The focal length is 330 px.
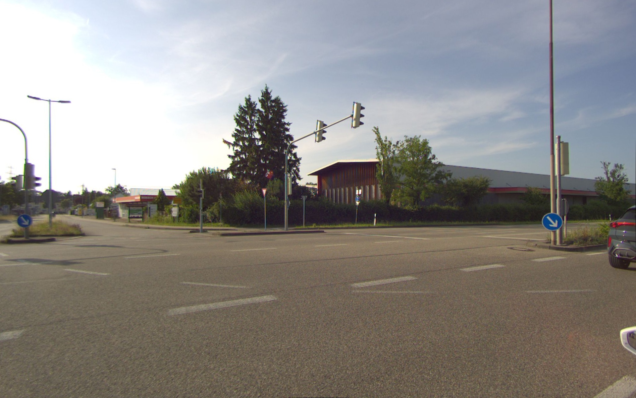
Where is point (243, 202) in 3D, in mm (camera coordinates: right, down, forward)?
(-7489, 73, 31971)

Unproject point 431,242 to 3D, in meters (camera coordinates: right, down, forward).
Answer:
(4.09, 1.44, 11.97)

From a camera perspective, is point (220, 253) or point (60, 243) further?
point (60, 243)

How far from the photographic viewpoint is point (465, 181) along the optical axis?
44994 millimetres

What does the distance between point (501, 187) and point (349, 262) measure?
65.4m

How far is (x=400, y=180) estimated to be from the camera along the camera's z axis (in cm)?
4359

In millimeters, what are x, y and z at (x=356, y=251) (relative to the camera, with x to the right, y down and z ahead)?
(1021, 1370, 9248)

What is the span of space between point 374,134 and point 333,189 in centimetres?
2862

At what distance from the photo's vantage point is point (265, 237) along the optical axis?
580 inches

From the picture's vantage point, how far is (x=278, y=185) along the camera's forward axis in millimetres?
34485

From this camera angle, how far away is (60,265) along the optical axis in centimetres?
718

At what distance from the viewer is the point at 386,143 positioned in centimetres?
3860

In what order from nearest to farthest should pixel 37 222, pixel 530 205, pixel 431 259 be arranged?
1. pixel 431 259
2. pixel 37 222
3. pixel 530 205

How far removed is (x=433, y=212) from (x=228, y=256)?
38.0 meters

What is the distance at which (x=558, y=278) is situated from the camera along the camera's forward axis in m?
6.51

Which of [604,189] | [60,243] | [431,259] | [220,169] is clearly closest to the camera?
[431,259]

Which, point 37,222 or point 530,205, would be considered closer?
point 37,222

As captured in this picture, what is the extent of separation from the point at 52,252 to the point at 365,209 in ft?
99.8

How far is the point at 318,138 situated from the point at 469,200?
3590cm

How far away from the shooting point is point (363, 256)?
8.53 meters

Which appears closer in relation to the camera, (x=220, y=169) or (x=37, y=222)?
(x=37, y=222)

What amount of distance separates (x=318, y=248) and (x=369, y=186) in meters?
49.0

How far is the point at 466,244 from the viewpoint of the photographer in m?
11.0
